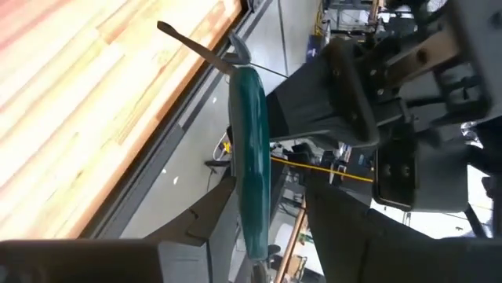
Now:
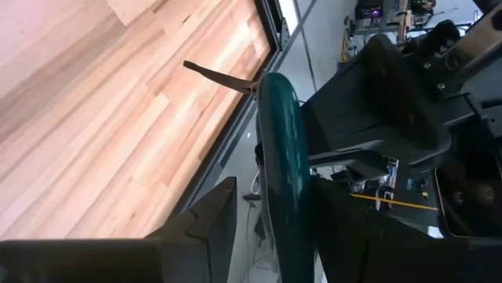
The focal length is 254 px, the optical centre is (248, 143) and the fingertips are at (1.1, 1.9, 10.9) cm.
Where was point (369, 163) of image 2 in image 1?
[324, 141]
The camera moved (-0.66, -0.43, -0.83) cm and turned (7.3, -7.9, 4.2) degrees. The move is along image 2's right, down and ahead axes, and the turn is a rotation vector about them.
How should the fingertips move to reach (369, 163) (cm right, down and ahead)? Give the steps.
In image 1: (324, 141)
Lens distortion: small
Without the rotation = (324, 141) rotated by (-7.3, 7.9, -4.2) degrees = (366, 167)
Disparity in y = 167 - 163 = 4 px, too small to triangulate
Depth by eye ≈ 14.7 cm
Right of the camera = (x - centre x) × depth / focal length = (369 - 248) × 14.7 / 254 = 7.0 cm
Down from the camera = (y - centre y) × depth / focal length = (163 - 143) × 14.7 / 254 = 1.2 cm
From the fingertips = (right, down, depth) - fingertips = (7.0, 1.2, 14.7) - (1.1, 1.9, 10.9) = (5.9, -0.7, 3.8) cm
If I closed now, would that point be between the fingertips? no
